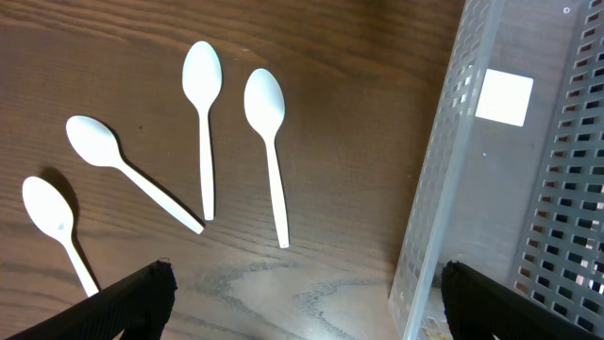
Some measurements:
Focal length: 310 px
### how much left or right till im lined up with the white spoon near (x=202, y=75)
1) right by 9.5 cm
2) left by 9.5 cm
2

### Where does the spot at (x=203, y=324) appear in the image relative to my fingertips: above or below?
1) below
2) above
1

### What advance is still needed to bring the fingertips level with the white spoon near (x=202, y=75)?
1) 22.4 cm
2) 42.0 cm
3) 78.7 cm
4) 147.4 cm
1

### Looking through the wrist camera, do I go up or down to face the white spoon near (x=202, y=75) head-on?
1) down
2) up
2

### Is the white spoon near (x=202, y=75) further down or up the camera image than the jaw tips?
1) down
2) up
2

